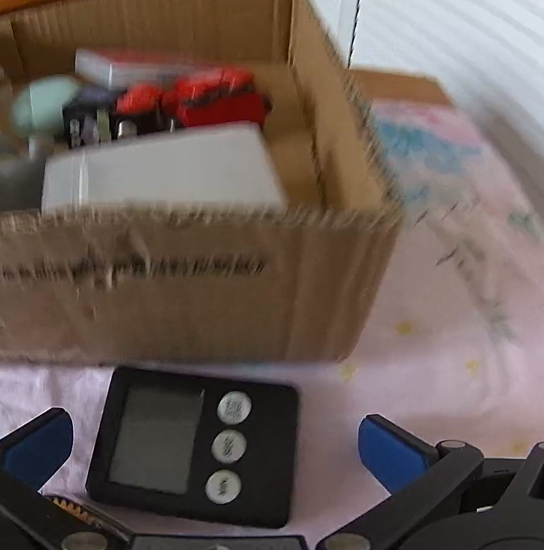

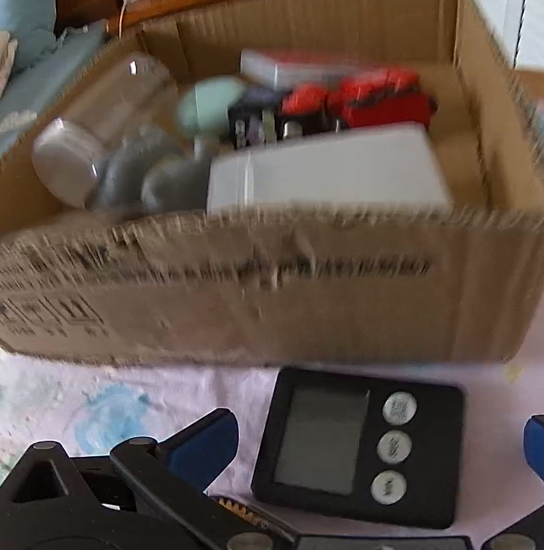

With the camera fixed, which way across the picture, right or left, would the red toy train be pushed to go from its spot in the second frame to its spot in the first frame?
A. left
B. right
A
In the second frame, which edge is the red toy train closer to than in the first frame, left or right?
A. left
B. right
B
